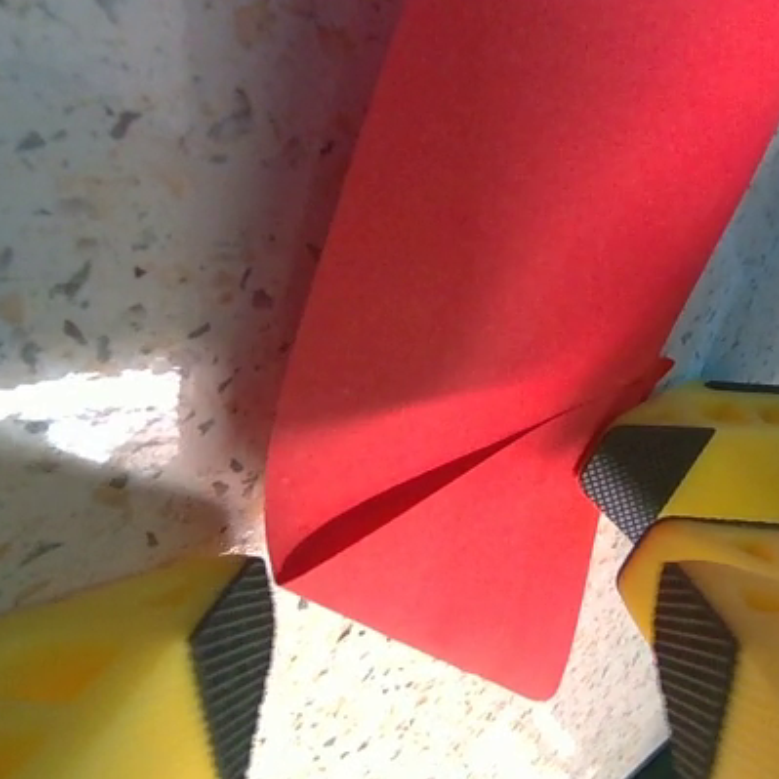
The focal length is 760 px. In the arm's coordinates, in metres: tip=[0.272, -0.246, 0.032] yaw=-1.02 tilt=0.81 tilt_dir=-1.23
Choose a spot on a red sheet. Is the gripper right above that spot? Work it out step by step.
Red sheet: at (619, 10)
Going straight down, the gripper lands at: (368, 509)
Error right in the picture ≈ 0.044 m
Error up in the picture ≈ 0.058 m
Picture right, in the arm's axes = (cos(yaw), sin(yaw)) = (cos(-1.02), sin(-1.02)) = (0.523, -0.852)
Picture up, in the arm's axes = (-sin(yaw), cos(yaw)) = (0.852, 0.523)
Move = error right × picture right + error up × picture up = 0.044 × (0.523, -0.852) + 0.058 × (0.852, 0.523) = (0.072, -0.007) m
Goal = tip + move = (0.272, -0.246) + (0.072, -0.007) = (0.344, -0.253) m
Distance to move = √(0.072² + (-0.007)²) = 0.072 m
Lined up (within 0.02 m)? 0.072 ≥ 0.02, so no
